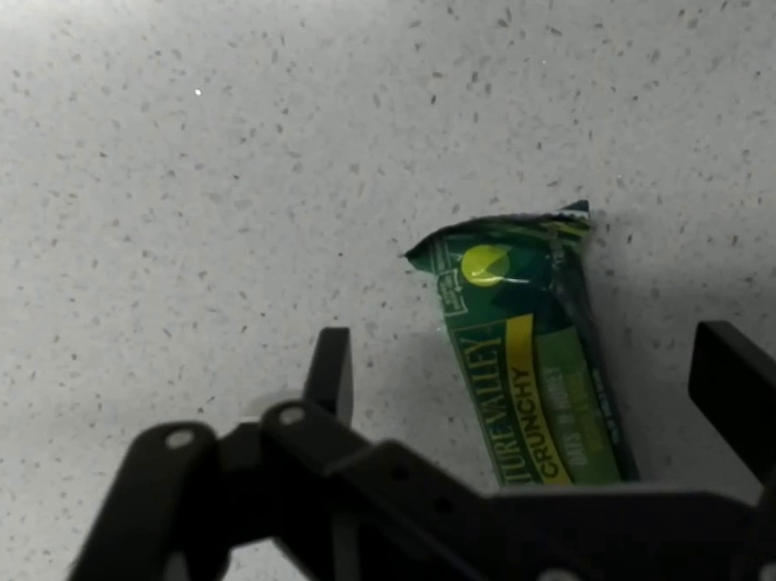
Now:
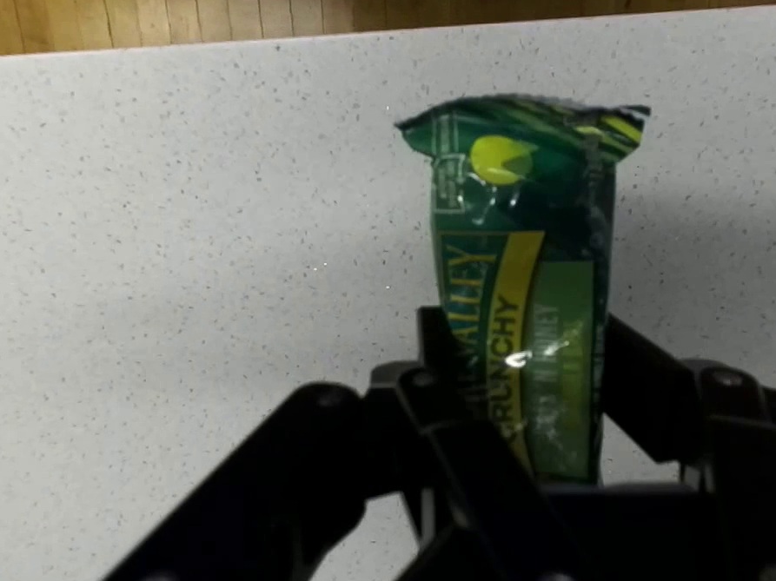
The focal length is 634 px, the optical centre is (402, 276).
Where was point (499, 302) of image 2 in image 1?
moved
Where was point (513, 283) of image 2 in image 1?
moved
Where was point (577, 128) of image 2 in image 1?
moved
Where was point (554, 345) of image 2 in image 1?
moved
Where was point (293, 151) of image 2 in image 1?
out of view
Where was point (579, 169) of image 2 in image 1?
moved
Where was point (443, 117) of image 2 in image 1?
moved
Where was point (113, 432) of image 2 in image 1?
out of view
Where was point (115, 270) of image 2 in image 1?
out of view
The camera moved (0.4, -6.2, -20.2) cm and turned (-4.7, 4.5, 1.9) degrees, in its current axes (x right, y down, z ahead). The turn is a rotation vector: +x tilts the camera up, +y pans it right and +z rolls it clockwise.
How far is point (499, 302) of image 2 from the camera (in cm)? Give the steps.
Same point in image 1: it moved, so can't triangulate
Estimated depth ~ 13.8 cm
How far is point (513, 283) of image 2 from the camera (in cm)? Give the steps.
Same point in image 1: it moved, so can't triangulate
Estimated depth ~ 13.7 cm
